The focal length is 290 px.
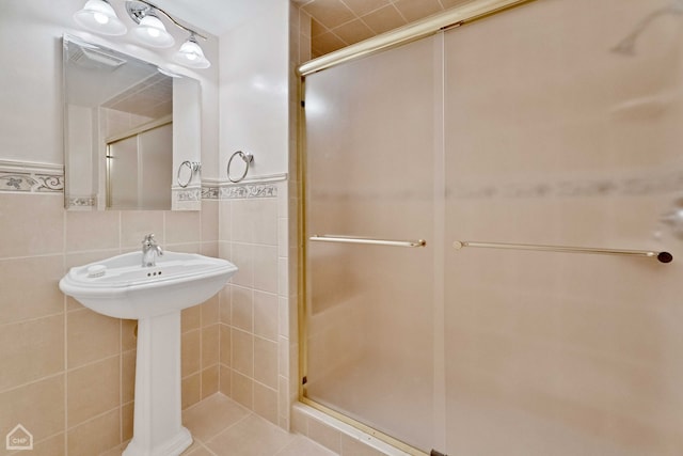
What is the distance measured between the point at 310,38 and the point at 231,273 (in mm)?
1287

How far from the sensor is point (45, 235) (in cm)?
112

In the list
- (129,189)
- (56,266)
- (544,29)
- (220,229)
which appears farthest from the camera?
(220,229)

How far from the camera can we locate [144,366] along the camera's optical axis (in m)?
1.20

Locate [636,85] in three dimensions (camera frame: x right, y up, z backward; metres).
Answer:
(0.87, 0.42, -0.84)

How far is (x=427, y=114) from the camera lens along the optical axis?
45.9 inches

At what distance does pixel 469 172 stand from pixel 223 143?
1359 millimetres

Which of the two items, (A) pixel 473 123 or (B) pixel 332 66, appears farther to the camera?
(B) pixel 332 66

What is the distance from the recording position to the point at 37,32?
1.10m

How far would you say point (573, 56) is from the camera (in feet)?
3.01

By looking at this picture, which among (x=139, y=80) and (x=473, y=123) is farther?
(x=139, y=80)

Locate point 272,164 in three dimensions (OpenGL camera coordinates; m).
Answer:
(-0.35, 0.32, -1.48)

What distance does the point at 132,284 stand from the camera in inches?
37.4

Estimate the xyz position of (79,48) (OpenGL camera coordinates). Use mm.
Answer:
(-1083, 741, -1189)

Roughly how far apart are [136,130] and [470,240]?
5.27ft

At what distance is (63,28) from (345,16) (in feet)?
4.13

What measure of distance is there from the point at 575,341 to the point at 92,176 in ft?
6.40

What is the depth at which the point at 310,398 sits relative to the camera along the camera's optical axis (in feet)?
4.84

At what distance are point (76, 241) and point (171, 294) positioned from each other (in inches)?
21.0

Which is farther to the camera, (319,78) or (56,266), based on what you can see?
(319,78)

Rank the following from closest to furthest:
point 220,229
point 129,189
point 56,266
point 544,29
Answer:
point 544,29 → point 56,266 → point 129,189 → point 220,229

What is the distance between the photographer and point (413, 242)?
1189mm

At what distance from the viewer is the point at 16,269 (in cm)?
106
